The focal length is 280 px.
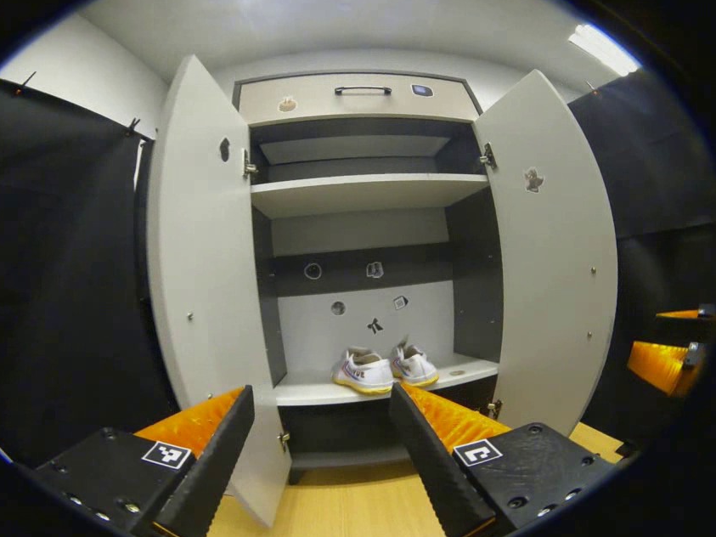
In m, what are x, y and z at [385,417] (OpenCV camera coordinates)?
(0.081, 0.438, 0.606)

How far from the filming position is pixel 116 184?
25.36 inches

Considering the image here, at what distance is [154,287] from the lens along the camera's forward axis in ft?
0.544

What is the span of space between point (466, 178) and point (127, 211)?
3.556 feet

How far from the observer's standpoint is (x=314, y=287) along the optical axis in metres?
0.692

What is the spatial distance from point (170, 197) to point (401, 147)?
0.605 meters

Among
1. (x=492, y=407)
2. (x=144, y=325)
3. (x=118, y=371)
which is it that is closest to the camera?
(x=492, y=407)

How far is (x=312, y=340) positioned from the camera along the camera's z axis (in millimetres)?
689

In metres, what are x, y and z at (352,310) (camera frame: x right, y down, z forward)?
(-0.015, 0.125, 0.705)

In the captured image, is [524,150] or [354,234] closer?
[524,150]

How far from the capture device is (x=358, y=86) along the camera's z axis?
0.430 metres

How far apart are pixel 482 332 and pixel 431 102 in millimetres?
588

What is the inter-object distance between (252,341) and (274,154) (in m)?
0.503

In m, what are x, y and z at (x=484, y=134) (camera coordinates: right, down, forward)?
(0.267, -0.307, 0.449)

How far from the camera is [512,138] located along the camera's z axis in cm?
36.9

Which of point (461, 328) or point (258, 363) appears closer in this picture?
point (258, 363)

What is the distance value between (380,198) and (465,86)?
0.393 meters

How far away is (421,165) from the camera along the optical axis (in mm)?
729

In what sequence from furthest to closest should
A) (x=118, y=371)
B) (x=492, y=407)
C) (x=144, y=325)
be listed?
1. (x=144, y=325)
2. (x=118, y=371)
3. (x=492, y=407)

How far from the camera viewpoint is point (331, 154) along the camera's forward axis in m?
0.646

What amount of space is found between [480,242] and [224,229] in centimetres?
52.0

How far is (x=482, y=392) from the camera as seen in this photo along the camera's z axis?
1.697 ft
